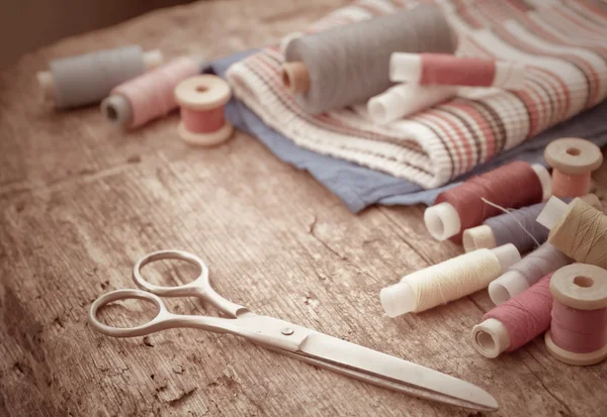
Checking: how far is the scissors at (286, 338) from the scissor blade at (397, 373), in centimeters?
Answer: 5.0
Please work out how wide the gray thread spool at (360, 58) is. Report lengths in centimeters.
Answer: 4.1
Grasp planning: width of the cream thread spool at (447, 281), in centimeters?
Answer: 1.7
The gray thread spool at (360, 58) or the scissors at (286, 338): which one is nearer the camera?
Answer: scissors
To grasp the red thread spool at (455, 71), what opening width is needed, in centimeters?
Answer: 1.5
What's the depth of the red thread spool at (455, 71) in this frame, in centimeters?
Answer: 62.6
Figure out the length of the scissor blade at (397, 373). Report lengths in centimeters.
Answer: 8.3
